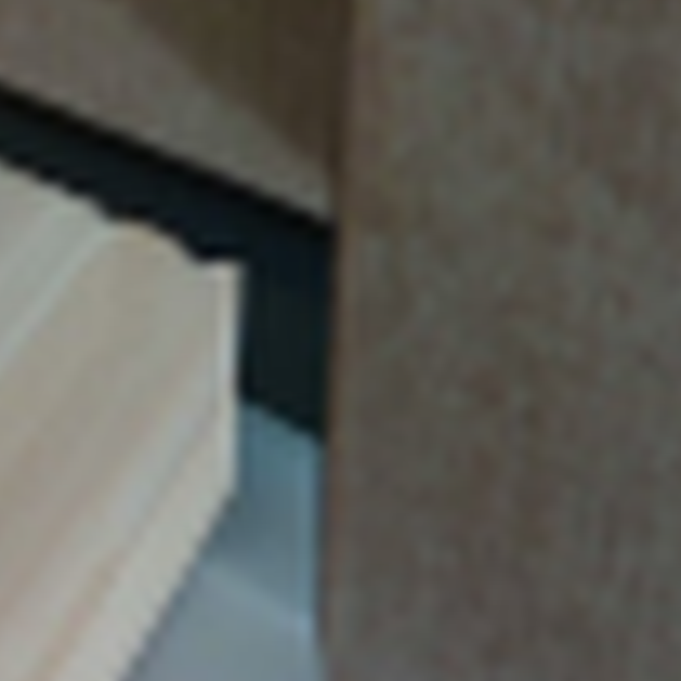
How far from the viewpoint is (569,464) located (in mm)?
277

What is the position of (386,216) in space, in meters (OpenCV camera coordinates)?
(0.008, -0.016, 0.277)

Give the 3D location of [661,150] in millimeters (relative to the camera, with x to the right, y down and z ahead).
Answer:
(50, -22, 250)

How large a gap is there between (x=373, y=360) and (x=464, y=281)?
0.076ft

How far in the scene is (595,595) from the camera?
0.931 feet

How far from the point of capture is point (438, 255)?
0.275 metres

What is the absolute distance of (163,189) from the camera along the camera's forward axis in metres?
0.434

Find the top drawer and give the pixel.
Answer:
[674, 229]

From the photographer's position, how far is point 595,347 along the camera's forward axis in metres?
0.267

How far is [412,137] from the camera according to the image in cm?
27.0

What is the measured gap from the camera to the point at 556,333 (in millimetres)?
270

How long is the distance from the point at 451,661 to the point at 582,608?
0.030m

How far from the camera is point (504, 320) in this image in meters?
0.274
